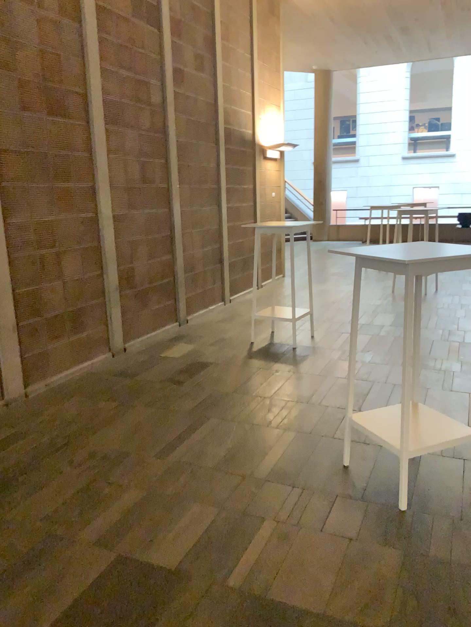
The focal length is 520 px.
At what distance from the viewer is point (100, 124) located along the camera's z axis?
464 cm

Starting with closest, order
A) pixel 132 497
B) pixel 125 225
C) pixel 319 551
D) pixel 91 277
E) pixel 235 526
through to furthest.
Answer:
1. pixel 319 551
2. pixel 235 526
3. pixel 132 497
4. pixel 91 277
5. pixel 125 225

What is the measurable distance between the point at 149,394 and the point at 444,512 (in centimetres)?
224

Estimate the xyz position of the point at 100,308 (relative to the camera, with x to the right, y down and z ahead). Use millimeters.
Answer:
(-1226, -27, 4727)

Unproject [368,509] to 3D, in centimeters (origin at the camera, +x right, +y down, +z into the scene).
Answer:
(62, 93, 245)

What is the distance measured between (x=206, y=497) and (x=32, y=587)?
873mm

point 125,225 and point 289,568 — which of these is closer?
point 289,568

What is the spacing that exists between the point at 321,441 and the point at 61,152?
2.97 m

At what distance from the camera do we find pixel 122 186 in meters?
4.92

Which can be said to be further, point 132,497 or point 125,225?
point 125,225

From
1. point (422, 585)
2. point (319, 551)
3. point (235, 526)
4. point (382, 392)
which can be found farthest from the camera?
point (382, 392)

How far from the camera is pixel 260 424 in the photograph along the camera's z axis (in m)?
3.41

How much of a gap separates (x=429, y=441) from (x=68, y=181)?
3.33 metres

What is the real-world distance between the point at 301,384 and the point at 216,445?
3.88ft

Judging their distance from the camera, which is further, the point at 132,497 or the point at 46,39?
the point at 46,39

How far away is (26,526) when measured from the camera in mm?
2402

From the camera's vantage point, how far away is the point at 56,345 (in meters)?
4.22

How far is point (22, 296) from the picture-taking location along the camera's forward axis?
3.83 m

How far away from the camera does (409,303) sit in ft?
7.60

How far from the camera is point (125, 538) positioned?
229 centimetres

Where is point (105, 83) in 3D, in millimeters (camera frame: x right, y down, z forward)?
(-1166, -2037, 4664)

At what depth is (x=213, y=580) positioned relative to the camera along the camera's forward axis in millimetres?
2037

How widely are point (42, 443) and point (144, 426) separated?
24.9 inches
